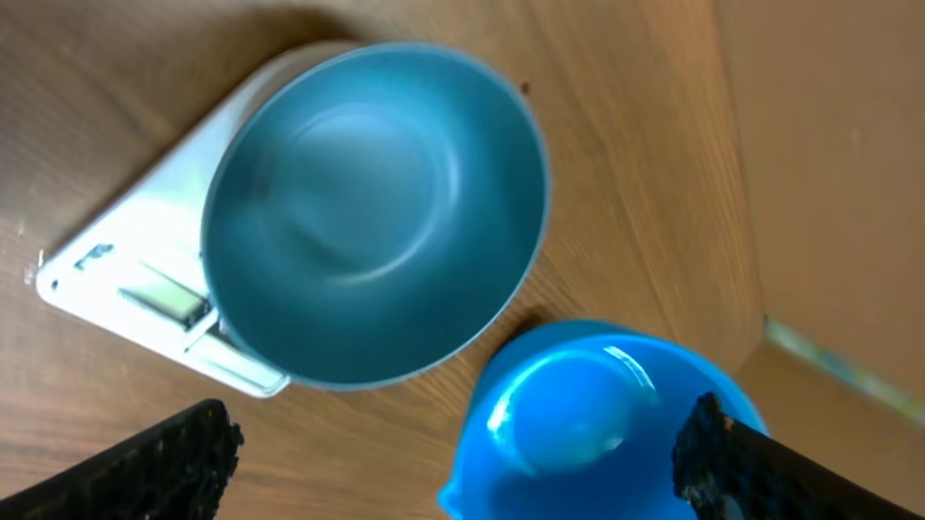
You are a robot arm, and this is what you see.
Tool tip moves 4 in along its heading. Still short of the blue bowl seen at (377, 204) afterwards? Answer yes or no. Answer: yes
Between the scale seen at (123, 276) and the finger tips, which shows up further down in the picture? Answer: The finger tips are further down in the picture.
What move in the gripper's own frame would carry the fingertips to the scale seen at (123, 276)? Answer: Go 6.8 in left, 1.5 in down and 5.4 in forward.
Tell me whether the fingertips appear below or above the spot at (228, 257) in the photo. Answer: In the photo, the fingertips are below the spot at (228, 257).
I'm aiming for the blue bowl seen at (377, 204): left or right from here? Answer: It's left for the blue bowl seen at (377, 204).
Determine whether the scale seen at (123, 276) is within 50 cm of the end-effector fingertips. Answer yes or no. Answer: yes
